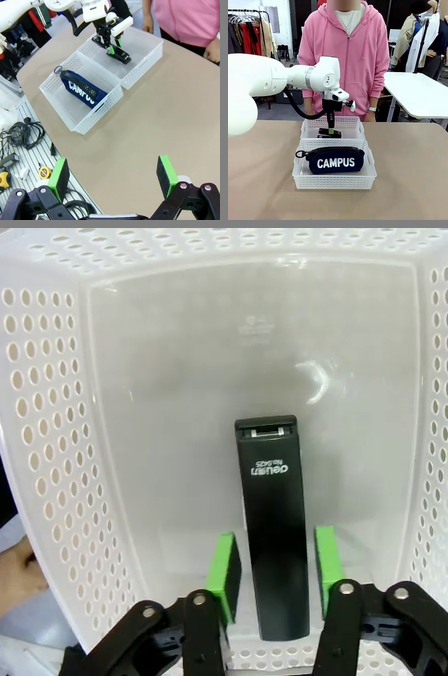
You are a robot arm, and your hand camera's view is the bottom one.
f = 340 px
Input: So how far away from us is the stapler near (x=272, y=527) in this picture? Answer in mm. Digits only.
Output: 153
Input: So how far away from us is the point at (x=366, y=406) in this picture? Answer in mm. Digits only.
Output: 175
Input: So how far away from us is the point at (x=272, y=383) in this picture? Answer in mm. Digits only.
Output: 174
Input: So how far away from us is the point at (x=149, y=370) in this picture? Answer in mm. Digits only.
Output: 176
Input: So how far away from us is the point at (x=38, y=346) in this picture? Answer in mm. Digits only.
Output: 132
